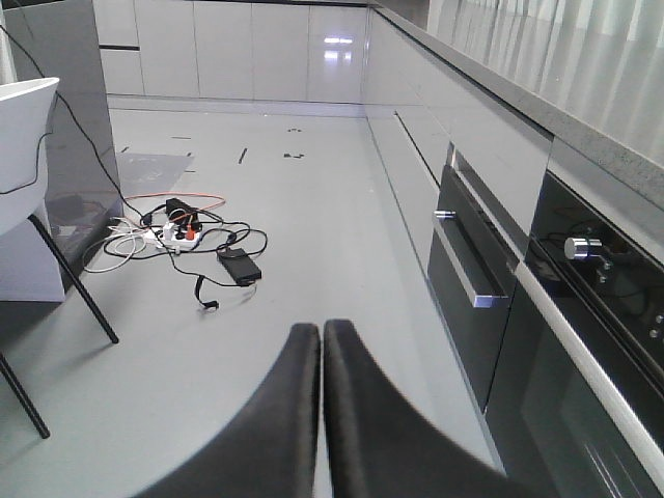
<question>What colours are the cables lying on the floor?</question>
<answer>Black, white and red or orange.</answer>
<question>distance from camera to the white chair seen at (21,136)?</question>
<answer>1.08 metres</answer>
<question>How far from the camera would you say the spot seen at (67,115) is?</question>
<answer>1.70 metres</answer>
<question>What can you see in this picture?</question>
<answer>A pale grey floor with a tangle of cables, a power strip and black adapters lying on it, a white seat-like object with thin black legs on the left, and a long white and dark unit with an open drawer on the right.</answer>
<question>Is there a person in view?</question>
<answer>No, there is no person in view.</answer>
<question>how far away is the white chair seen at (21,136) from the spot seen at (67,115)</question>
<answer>0.68 metres</answer>
